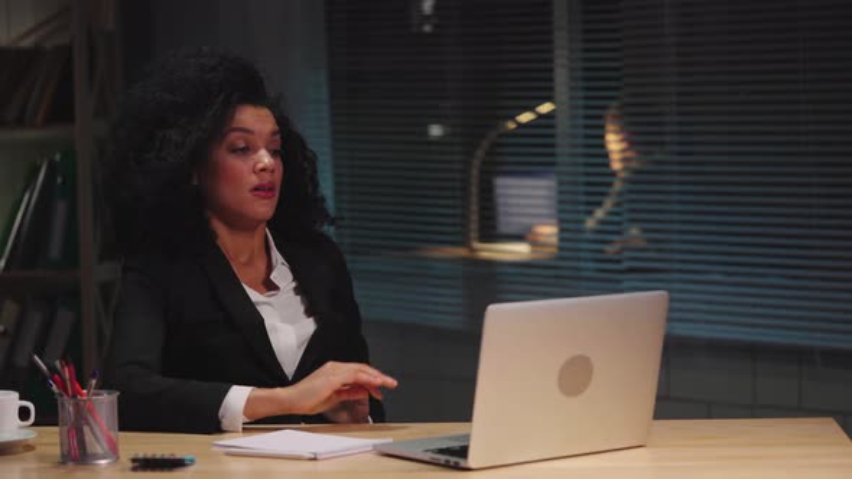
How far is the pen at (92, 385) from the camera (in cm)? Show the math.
Edge pixels: (95, 370), (88, 397)
Real size parallel to the image plane ≈ 4.5 cm
Apparent size = √((95 - 88)² + (397 - 370)²) = 28 px
Focal length ≈ 1310 px
Depth = focal length × real size / apparent size = 1310 × 4.5 / 28 = 210.5 cm
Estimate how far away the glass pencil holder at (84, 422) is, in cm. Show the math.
Edge pixels: (97, 389), (97, 464)
Real size parallel to the image plane ≈ 12.2 cm
Apparent size = 464 - 389 = 75 px
Depth = focal length × real size / apparent size = 1310 × 12.2 / 75 = 213.1 cm
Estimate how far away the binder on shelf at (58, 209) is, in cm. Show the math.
Edge pixels: (71, 152), (56, 267)
Real size parallel to the image plane ≈ 39.1 cm
Apparent size = √((71 - 56)² + (267 - 152)²) = 116 px
Depth = focal length × real size / apparent size = 1310 × 39.1 / 116 = 441.6 cm
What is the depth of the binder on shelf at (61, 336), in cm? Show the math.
Edge pixels: (69, 305), (50, 362)
Real size parallel to the image plane ≈ 20.2 cm
Apparent size = √((69 - 50)² + (362 - 305)²) = 60 px
Depth = focal length × real size / apparent size = 1310 × 20.2 / 60 = 441.0 cm
